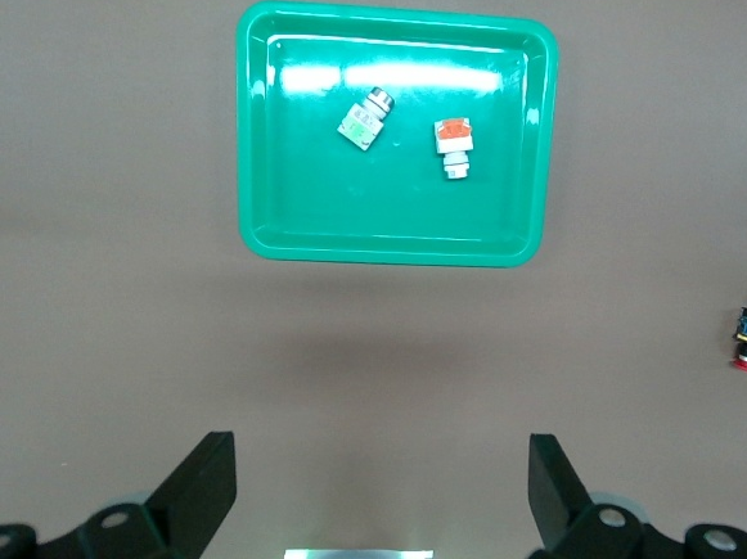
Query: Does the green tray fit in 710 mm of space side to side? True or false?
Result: True.
